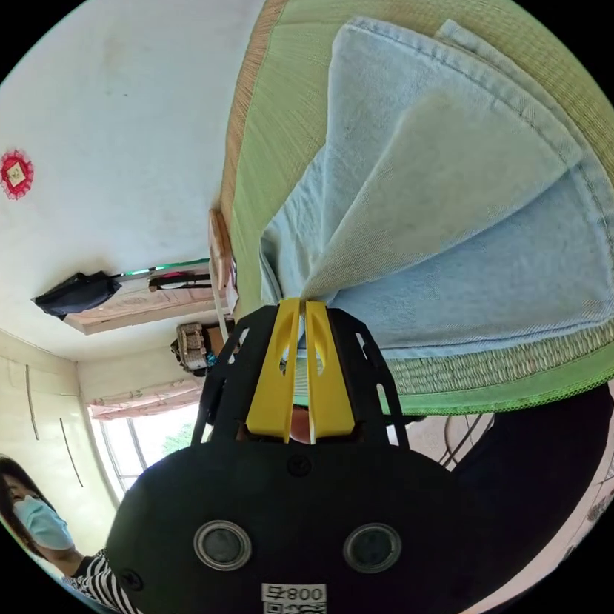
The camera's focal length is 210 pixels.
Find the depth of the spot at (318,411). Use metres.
0.064 metres

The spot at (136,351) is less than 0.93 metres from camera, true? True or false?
false

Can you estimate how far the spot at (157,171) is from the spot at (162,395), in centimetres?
296.3 centimetres

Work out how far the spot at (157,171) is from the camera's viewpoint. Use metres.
0.603 metres

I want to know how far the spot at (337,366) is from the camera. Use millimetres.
79 millimetres

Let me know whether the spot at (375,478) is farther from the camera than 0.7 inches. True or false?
true

